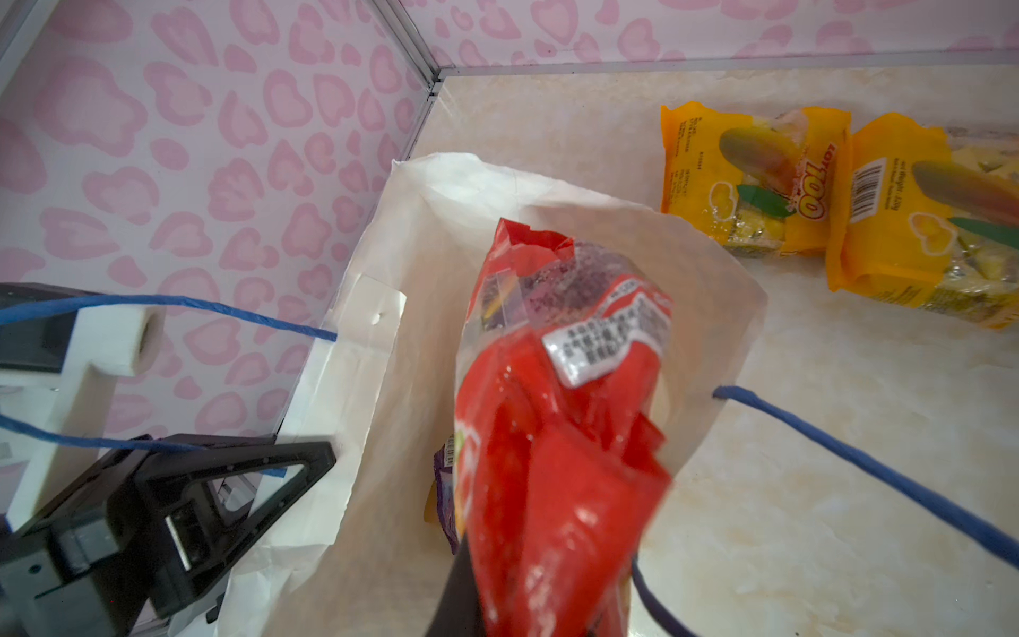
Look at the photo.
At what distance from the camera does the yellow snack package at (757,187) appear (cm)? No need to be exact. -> Roughly 33 cm from the viewpoint.
